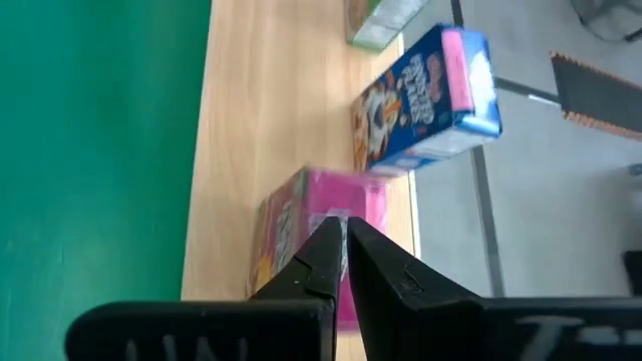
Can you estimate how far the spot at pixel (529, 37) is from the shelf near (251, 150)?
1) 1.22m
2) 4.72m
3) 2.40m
3) 2.40m
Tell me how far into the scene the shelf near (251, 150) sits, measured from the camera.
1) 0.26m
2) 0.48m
1) 0.26m
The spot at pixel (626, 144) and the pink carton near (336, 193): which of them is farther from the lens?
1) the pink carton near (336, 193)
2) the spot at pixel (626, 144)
2) the spot at pixel (626, 144)
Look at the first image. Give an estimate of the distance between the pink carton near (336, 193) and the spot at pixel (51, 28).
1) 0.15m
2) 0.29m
2) 0.29m
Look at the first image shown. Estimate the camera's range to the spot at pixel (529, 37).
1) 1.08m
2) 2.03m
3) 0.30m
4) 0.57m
2) 2.03m
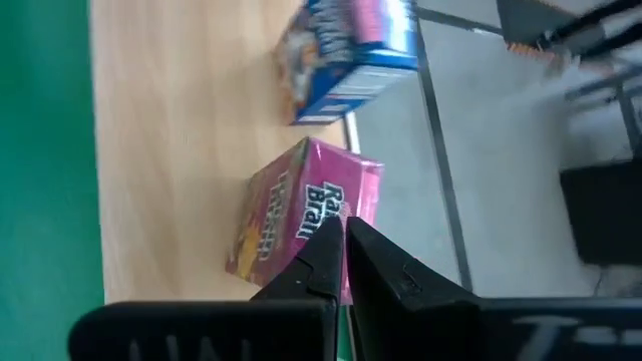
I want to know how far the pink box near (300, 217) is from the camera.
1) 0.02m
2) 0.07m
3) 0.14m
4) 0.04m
3) 0.14m
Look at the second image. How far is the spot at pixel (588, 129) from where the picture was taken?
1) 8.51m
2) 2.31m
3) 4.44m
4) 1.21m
2) 2.31m
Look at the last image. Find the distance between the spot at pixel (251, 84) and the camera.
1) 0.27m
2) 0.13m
1) 0.27m
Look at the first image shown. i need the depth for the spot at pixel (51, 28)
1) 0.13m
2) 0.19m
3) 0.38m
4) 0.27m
4) 0.27m
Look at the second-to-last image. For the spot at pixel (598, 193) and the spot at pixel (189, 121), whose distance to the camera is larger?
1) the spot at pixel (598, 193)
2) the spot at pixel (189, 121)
1) the spot at pixel (598, 193)
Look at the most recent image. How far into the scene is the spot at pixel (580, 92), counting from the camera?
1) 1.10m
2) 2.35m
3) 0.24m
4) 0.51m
2) 2.35m
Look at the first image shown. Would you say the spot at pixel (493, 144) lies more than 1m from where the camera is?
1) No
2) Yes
2) Yes
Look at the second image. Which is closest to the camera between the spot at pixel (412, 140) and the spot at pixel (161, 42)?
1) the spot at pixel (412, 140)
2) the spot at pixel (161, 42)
2) the spot at pixel (161, 42)
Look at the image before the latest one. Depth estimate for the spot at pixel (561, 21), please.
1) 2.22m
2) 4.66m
1) 2.22m
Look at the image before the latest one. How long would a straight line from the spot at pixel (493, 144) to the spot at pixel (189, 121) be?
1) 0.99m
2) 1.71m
2) 1.71m
